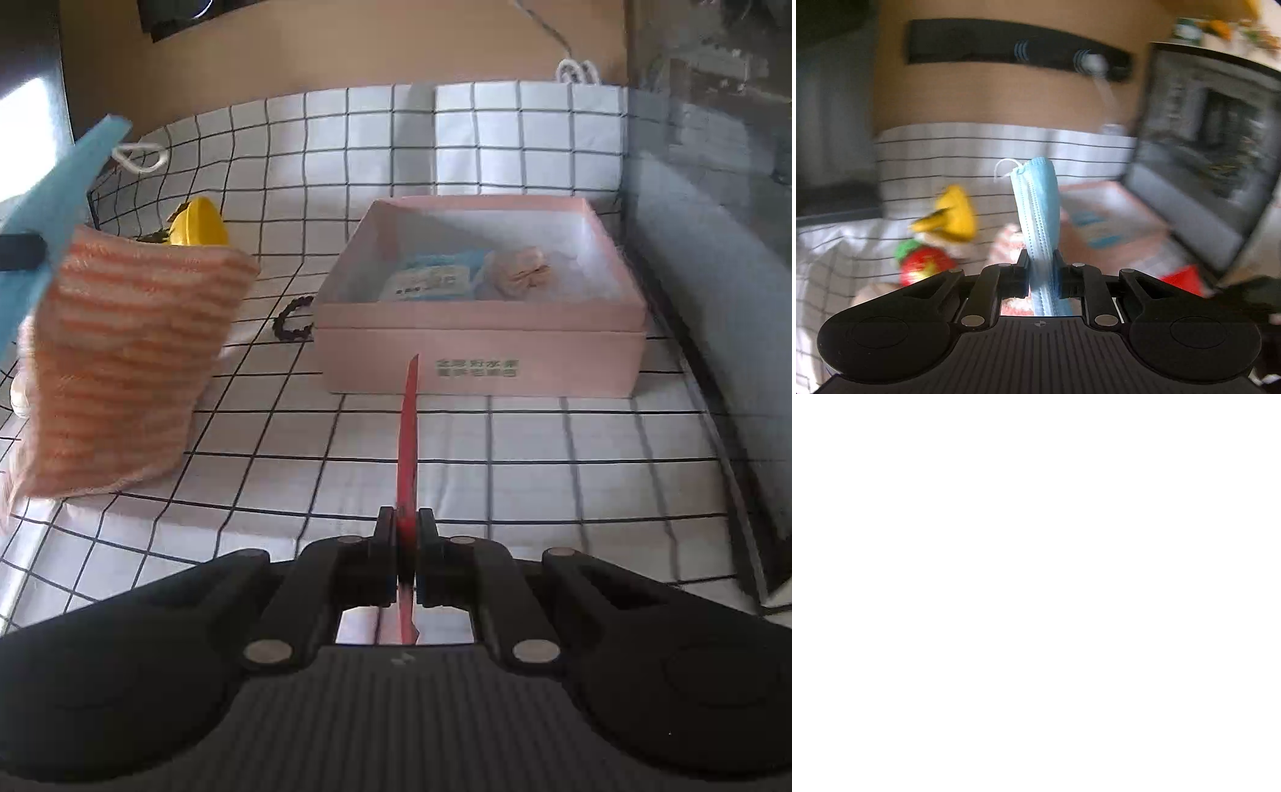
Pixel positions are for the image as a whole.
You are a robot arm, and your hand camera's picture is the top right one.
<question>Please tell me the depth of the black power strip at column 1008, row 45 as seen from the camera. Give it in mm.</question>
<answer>It's 340mm away.</answer>
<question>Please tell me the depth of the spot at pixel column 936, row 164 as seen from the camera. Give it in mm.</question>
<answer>It's 388mm away.</answer>
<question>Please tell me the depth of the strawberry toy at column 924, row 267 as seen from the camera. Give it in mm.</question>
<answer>It's 247mm away.</answer>
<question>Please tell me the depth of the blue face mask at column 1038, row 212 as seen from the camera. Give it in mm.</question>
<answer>It's 130mm away.</answer>
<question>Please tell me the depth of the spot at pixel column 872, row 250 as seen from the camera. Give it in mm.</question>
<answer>It's 308mm away.</answer>
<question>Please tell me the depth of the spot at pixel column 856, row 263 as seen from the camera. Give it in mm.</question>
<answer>It's 278mm away.</answer>
